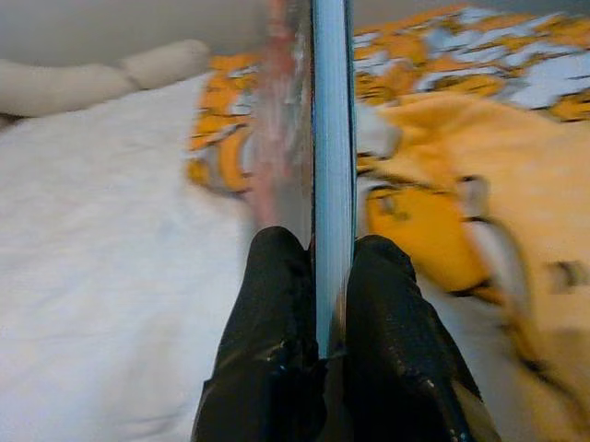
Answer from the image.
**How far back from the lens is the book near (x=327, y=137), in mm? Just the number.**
85

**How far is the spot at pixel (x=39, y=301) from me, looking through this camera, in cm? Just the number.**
43.7

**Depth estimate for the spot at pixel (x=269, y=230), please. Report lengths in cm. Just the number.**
9.1

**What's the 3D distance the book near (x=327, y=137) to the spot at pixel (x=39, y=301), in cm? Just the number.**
47.9

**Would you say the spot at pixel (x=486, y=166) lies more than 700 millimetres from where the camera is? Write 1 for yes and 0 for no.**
0

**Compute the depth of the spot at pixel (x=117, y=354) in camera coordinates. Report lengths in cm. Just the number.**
35.4

